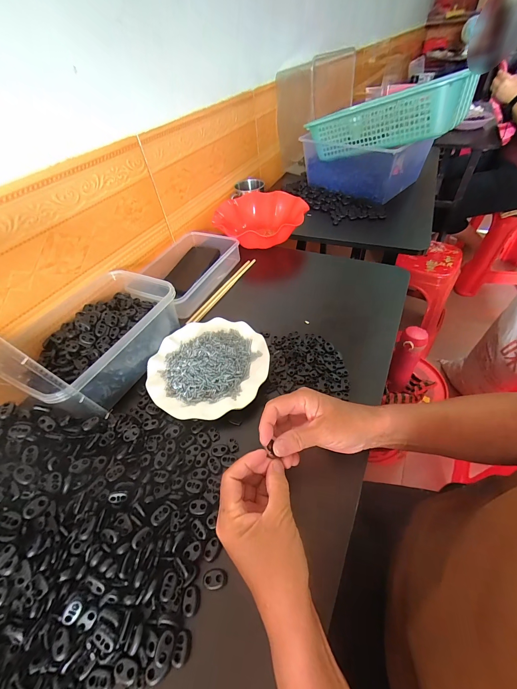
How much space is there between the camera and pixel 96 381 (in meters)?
0.41

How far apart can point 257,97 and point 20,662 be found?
1.14m

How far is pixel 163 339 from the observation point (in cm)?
47.6

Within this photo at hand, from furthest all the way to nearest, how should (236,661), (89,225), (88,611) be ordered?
(89,225) > (236,661) > (88,611)

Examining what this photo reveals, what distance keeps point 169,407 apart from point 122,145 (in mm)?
461

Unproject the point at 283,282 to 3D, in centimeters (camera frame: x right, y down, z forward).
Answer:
(5.9, -14.4, 64.6)

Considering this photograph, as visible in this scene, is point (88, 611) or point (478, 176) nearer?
point (88, 611)

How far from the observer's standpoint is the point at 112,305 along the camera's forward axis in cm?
50.1

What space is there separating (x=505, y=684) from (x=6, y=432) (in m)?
0.47

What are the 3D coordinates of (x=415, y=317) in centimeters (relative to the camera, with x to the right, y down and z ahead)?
(83.9, -14.4, 148.1)

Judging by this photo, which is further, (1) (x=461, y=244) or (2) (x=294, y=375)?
(1) (x=461, y=244)

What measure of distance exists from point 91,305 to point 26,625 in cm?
40.4

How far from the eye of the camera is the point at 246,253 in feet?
2.16

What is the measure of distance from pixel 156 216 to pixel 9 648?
2.077 ft

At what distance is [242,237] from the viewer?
0.64 m

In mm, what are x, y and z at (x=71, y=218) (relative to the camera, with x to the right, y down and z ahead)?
(-294, -199, 444)

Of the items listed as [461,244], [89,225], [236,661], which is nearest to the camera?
[236,661]

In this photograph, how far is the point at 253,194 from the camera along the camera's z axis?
755 mm

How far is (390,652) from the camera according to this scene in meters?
0.30

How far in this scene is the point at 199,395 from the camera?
1.319 feet

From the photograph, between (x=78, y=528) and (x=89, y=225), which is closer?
(x=78, y=528)

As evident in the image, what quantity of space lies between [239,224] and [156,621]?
0.75 m

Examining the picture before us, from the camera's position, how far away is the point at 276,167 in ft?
3.36
